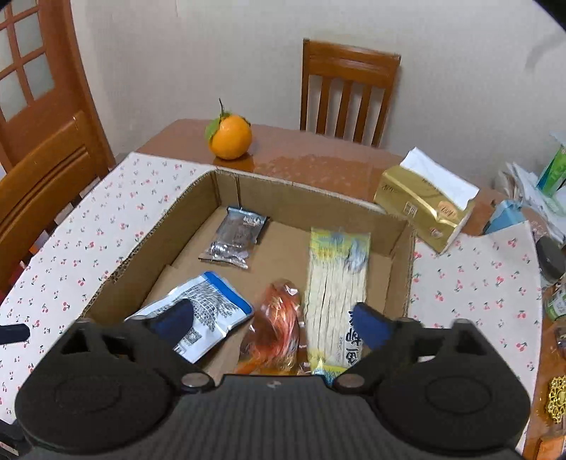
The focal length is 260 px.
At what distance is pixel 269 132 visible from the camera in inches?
20.25

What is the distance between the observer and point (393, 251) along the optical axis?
0.29 m

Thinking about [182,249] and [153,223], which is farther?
[153,223]

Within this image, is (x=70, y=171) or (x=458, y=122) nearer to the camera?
(x=70, y=171)

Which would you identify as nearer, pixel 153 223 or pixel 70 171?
pixel 153 223

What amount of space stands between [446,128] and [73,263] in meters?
1.29

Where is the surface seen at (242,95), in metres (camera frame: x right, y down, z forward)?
(-0.155, -0.722, 1.139)

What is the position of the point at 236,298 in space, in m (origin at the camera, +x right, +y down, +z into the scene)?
(-0.036, 0.054, 0.249)

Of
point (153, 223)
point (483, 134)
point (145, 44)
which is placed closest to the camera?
point (153, 223)

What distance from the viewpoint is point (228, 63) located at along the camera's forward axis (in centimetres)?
102.4

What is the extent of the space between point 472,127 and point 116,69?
1995 mm

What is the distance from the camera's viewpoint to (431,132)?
0.92 m

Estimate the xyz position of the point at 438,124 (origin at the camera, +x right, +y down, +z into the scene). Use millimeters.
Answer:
(701, -504, 878)

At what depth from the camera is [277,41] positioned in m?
0.87

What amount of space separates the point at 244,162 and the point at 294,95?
814mm

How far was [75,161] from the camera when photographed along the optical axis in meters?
0.41

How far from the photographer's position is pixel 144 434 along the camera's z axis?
3.6 centimetres

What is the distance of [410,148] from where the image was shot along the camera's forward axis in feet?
3.35

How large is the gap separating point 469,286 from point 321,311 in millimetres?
222

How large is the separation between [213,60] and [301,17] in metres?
0.48

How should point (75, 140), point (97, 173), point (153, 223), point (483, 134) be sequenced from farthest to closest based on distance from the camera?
1. point (483, 134)
2. point (97, 173)
3. point (75, 140)
4. point (153, 223)

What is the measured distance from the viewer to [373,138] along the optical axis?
1013 millimetres

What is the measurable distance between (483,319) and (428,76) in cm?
96.8
